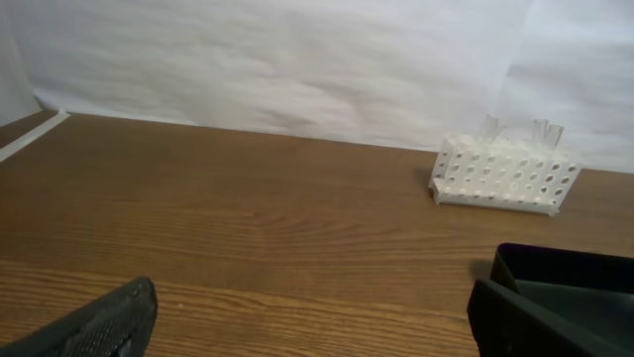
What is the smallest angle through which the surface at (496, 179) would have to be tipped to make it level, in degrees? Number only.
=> 87
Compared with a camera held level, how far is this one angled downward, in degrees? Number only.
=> 30
